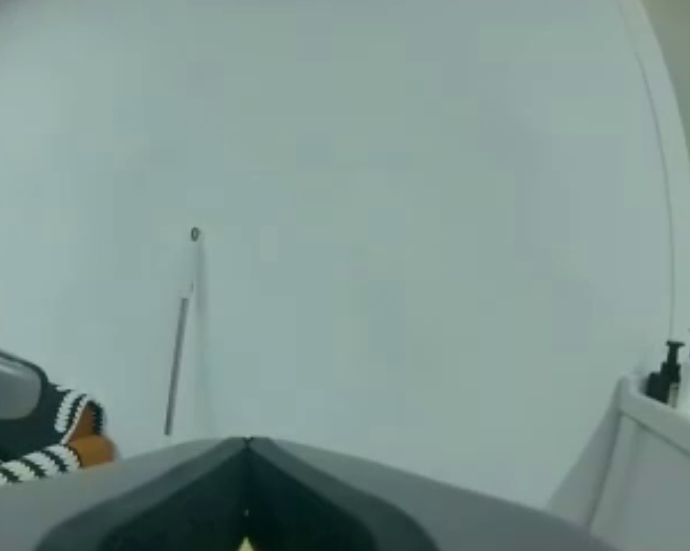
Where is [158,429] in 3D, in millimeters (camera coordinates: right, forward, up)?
(-481, 779, -420)

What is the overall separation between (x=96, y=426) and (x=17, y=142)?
1072 millimetres

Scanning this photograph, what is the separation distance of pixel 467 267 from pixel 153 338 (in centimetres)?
76.4

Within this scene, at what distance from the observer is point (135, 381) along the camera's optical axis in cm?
78.6

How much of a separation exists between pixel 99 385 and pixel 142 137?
73.2 centimetres

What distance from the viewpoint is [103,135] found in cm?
80.6

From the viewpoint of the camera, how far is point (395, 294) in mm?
735

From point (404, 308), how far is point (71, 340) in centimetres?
94.0

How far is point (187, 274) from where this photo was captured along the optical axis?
776mm

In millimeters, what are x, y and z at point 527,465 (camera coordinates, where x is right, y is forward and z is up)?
(422, 705, -413)

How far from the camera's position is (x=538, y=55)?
71.5cm

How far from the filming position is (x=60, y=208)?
0.817 metres

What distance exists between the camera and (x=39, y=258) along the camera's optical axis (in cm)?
82.2

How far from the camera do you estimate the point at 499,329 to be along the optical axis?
2.352 ft

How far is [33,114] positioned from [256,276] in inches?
42.16

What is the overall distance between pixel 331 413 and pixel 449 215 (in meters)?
0.494

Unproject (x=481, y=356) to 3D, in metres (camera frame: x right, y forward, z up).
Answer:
(0.289, 0.719, -0.166)

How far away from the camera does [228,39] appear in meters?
0.776
